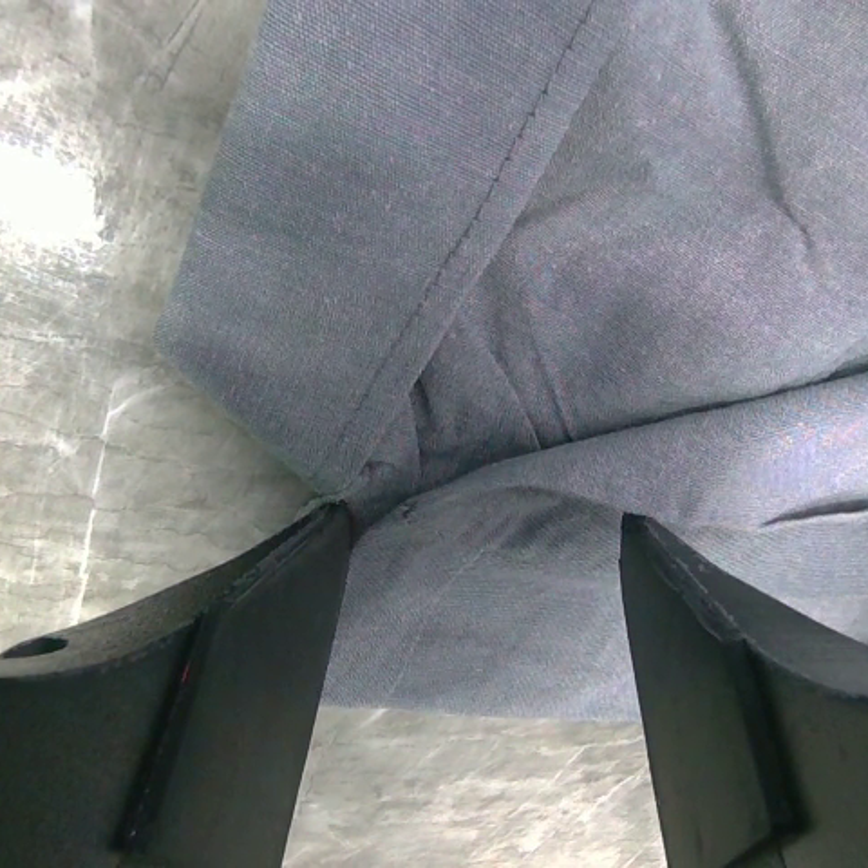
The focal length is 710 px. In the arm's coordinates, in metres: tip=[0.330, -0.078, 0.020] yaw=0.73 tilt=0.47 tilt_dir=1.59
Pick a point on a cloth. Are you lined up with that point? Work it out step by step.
Cloth: pixel (726, 270)
Going straight down, the gripper lands at: (474, 509)
Gap right in the picture ≈ 0.047 m
Gap up in the picture ≈ 0.051 m
Picture right, in the arm's axes = (cos(yaw), sin(yaw)) = (cos(0.73), sin(0.73)) = (0.745, 0.667)
Picture up, in the arm's axes = (-sin(yaw), cos(yaw)) = (-0.667, 0.745)
Move = gap right · picture right + gap up · picture up = 0.047 · (0.745, 0.667) + 0.051 · (-0.667, 0.745) = (0.001, 0.069) m
Goal = tip + move = (0.330, -0.078) + (0.001, 0.069) = (0.331, -0.009) m
Length of the move = √(0.001² + 0.069²) = 0.069 m
Lined up (within 0.02 m)? 0.069 ≥ 0.02, so no
